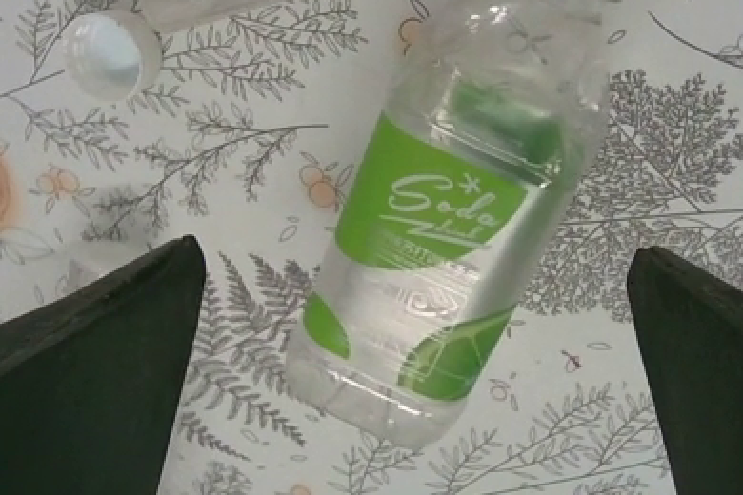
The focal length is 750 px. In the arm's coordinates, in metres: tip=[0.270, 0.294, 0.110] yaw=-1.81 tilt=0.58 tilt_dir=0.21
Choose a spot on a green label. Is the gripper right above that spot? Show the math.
Green label: pixel (425, 204)
Going straight down, the gripper lands at: (460, 185)
Gap right in the image: about -0.009 m
Gap up in the image: about -0.006 m
Image right, in the arm's axes = (cos(yaw), sin(yaw)) = (cos(-1.81), sin(-1.81)) = (-0.237, -0.972)
Image up, in the arm's axes = (-sin(yaw), cos(yaw)) = (0.972, -0.237)
Move = gap right * image right + gap up * image up = -0.009 * (-0.237, -0.972) + (-0.006) * (0.972, -0.237) = (-0.004, 0.010) m
New position = tip + move = (0.270, 0.294) + (-0.004, 0.010) = (0.266, 0.304) m
Distance to move = sqrt((-0.004)^2 + 0.010^2) = 0.011 m
Lined up (within 0.02 m)? 0.011 < 0.02, so yes
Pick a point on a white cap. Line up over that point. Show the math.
White cap: pixel (111, 50)
Going straight down, the gripper lands at: (460, 185)
Gap right in the image: about -0.134 m
Gap up in the image: about 0.017 m
Image right, in the arm's axes = (cos(yaw), sin(yaw)) = (cos(-1.81), sin(-1.81)) = (-0.237, -0.972)
Image up, in the arm's axes = (-sin(yaw), cos(yaw)) = (0.972, -0.237)
Move = gap right * image right + gap up * image up = -0.134 * (-0.237, -0.972) + 0.017 * (0.972, -0.237) = (0.048, 0.126) m
New position = tip + move = (0.270, 0.294) + (0.048, 0.126) = (0.318, 0.420) m
Distance to move = sqrt(0.048^2 + 0.126^2) = 0.135 m
Lined up before the move (within 0.02 m)? 0.135 >= 0.02, so no
